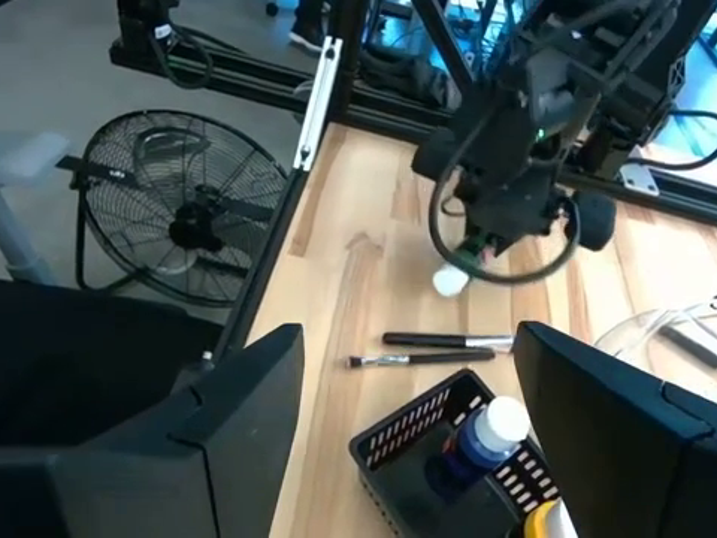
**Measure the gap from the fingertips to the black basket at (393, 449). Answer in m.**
approx 0.262 m

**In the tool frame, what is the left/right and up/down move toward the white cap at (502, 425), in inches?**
To center the white cap at (502, 425) on the tool axis, the gripper moves 2.4 in to the right and 5.0 in down.

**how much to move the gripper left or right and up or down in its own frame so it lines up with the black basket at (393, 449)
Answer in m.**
It's 0.001 m to the right and 0.187 m down.

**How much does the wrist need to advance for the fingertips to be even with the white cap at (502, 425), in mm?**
Around 135 mm to go.

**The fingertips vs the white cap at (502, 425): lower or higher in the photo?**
In the photo, the fingertips appear higher than the white cap at (502, 425).

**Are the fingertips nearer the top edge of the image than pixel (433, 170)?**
No.

